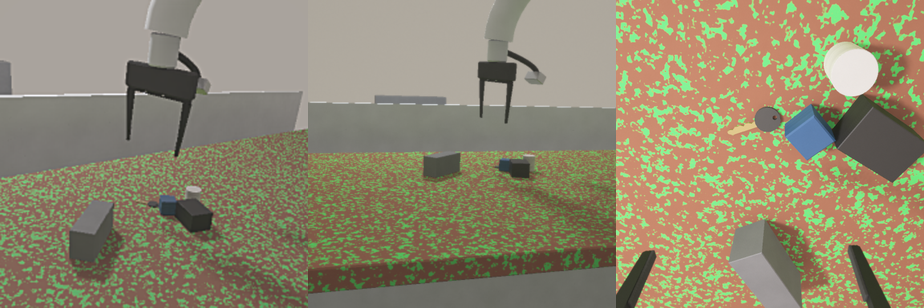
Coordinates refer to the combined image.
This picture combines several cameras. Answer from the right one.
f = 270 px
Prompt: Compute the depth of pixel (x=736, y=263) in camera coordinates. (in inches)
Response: ~10.0in.

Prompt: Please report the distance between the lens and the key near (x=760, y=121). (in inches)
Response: ~9.0in.

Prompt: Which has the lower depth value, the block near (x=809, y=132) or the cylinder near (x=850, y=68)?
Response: The cylinder.

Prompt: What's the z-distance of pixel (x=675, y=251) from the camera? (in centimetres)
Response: ~31.7cm.

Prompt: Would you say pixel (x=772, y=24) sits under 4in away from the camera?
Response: No.

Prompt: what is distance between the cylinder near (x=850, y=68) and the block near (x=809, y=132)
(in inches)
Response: ~2.2in.

